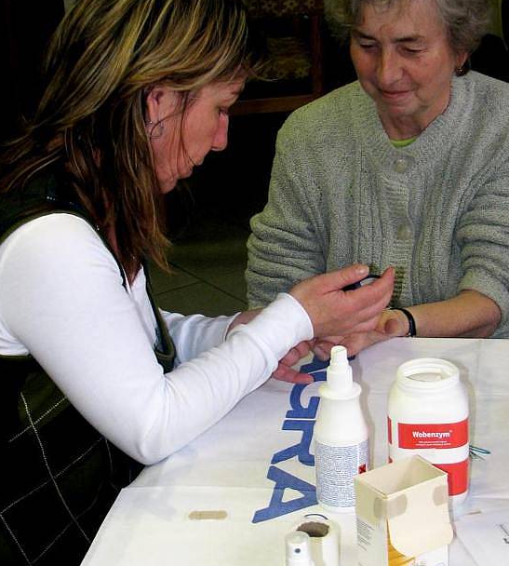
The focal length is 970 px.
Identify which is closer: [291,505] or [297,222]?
[291,505]

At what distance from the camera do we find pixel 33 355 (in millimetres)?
1178

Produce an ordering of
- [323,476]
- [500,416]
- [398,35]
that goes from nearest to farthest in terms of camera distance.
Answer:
[323,476] → [500,416] → [398,35]

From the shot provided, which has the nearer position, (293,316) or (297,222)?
(293,316)

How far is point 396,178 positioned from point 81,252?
2.71ft

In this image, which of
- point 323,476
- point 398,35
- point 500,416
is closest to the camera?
point 323,476

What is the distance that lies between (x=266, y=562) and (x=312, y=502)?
122mm

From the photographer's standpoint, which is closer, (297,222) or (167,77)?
(167,77)

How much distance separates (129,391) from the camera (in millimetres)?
1157

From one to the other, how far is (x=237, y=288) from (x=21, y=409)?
7.12ft

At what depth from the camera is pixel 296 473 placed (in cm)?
116

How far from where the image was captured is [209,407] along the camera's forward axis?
1225 mm

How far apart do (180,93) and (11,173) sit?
0.24 meters

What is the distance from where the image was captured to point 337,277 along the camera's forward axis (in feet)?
4.48

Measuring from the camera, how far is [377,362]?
4.66 feet

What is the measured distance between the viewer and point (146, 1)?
1201 mm

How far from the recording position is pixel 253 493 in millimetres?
1126

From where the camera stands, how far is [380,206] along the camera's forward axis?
184 centimetres

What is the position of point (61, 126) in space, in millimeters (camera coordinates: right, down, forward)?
(-244, -198, 1229)

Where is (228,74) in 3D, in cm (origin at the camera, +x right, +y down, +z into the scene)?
(-3, -28, 130)

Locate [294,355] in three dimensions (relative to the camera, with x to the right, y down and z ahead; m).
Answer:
(0.06, 0.11, 1.44)

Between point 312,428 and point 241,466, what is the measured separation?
123 mm

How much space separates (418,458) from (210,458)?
0.34 m
